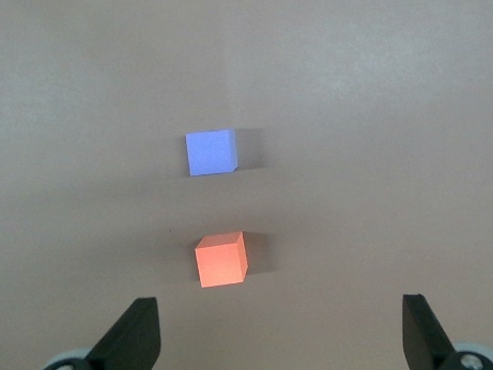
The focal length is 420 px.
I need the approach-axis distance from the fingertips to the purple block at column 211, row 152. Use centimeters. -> 41.8 centimeters
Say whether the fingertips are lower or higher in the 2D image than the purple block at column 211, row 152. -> lower
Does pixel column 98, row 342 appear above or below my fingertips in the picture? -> below
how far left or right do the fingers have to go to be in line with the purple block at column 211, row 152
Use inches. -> left by 4.8 inches
